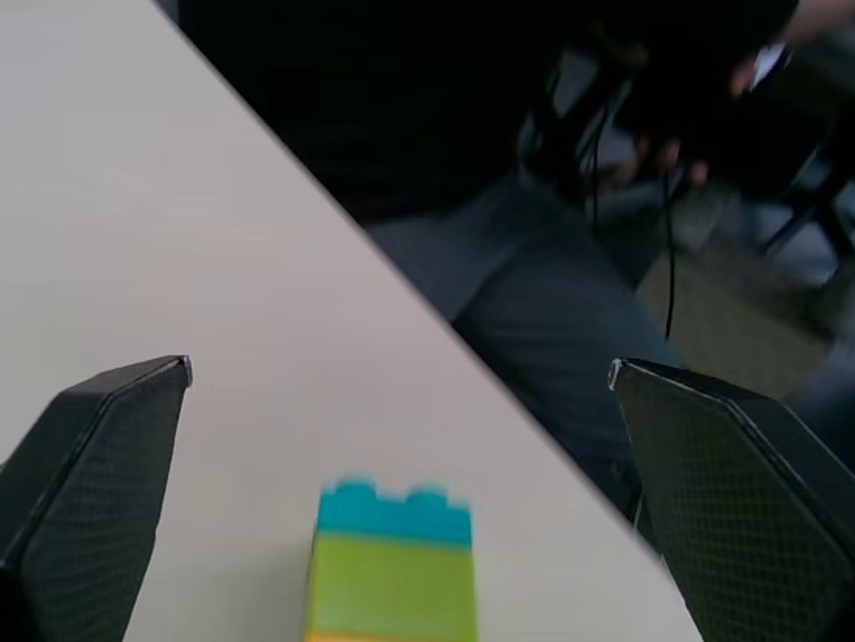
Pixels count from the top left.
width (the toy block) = 0.7 inches
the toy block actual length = 1.2 inches
